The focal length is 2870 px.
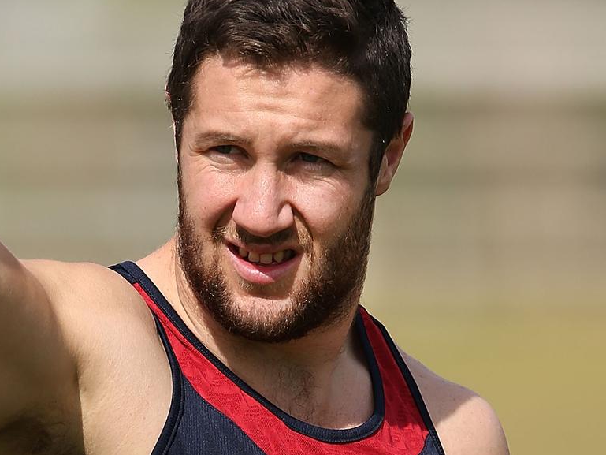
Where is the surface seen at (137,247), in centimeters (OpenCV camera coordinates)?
(-214, 25, 3702)

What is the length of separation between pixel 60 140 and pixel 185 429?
33.2 meters

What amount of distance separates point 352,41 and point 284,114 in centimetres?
34

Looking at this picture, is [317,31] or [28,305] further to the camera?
[317,31]

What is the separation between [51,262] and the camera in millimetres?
5561

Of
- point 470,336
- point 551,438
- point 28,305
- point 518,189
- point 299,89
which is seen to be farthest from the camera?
point 518,189

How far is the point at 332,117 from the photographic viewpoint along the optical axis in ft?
20.2

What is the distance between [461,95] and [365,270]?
1294 inches

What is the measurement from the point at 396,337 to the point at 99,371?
2579cm

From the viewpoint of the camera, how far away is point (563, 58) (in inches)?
1589

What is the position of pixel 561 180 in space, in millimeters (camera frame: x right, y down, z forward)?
(3564, -652, 39626)

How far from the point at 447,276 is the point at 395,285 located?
0.84 m

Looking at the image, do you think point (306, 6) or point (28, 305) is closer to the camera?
point (28, 305)

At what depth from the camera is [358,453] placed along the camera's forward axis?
625 centimetres

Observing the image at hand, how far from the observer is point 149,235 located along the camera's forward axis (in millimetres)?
37089

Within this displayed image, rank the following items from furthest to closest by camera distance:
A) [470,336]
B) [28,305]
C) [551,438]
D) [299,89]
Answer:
[470,336]
[551,438]
[299,89]
[28,305]

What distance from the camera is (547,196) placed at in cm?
3918

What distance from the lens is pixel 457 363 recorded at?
97.1 feet

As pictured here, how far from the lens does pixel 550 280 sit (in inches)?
1492

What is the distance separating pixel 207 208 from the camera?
6071mm

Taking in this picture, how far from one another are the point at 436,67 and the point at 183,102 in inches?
1328

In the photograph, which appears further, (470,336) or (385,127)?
(470,336)

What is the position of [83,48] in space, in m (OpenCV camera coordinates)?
(-3.08, -2.52, 40.24)
